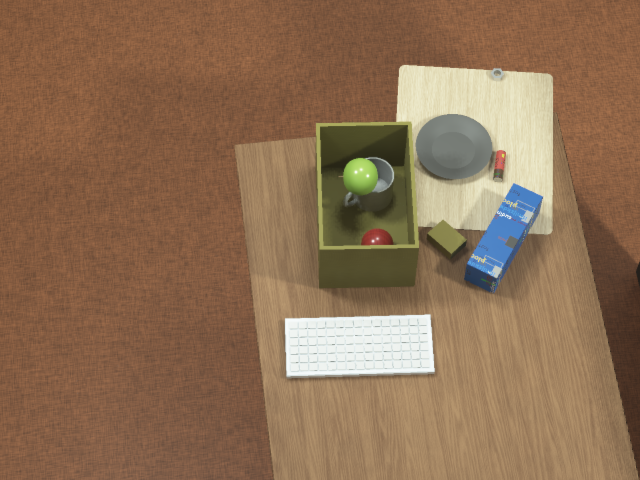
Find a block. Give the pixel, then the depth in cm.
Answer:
[446,239], 361.5 cm

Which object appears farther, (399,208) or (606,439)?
(399,208)

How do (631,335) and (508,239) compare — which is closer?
(508,239)

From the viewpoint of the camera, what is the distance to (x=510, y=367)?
3507mm

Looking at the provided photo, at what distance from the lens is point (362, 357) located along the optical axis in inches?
137.67

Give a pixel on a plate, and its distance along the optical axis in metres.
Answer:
(454,146), 3.752 metres

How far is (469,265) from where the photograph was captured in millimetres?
3537

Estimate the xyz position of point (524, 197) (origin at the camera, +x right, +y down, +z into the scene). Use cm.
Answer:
(43.0, -8.9, 361.3)

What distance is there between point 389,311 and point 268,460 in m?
0.900

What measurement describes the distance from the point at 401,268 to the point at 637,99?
1.583 metres

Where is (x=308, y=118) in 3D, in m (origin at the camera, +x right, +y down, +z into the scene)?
(-0.032, -0.340, 4.811)

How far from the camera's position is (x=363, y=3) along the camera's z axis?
500.2 centimetres

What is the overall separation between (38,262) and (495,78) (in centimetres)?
143.4

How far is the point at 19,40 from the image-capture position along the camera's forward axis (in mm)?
4932

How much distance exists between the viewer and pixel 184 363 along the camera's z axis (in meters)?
4.448

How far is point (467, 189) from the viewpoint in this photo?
12.156ft

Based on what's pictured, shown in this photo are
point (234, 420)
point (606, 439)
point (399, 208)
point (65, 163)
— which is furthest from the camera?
point (65, 163)

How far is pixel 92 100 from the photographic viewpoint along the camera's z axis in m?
4.835

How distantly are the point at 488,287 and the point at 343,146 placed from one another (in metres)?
0.430
